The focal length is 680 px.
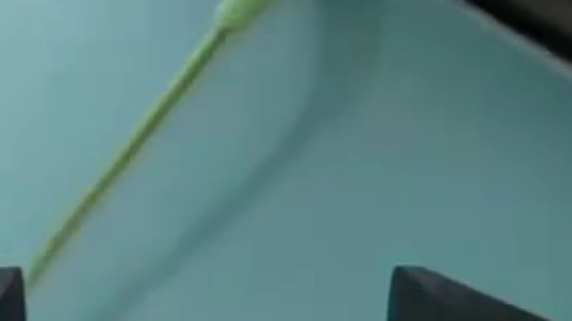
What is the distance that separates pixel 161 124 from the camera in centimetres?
21.2

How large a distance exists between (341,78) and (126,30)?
0.071 meters

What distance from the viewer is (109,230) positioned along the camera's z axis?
0.214 meters

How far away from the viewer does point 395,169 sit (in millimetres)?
197

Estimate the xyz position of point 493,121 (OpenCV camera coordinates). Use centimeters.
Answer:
(5.3, -1.0, 19.2)

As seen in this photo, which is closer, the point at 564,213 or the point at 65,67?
the point at 564,213

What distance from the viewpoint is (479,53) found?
194 millimetres

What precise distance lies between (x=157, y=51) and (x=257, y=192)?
0.056 metres

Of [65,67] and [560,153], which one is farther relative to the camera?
[65,67]

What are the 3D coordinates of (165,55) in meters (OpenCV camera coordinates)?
(-0.038, -0.033, 0.213)

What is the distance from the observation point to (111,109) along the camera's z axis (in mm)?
216

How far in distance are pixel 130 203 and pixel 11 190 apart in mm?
46

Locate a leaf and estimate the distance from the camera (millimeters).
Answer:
(128, 159), 213 millimeters

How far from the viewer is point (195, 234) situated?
208 mm

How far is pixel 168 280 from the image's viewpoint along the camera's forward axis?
209mm

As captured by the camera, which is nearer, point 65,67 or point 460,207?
point 460,207

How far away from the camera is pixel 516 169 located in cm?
19.0

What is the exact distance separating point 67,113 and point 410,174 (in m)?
0.110
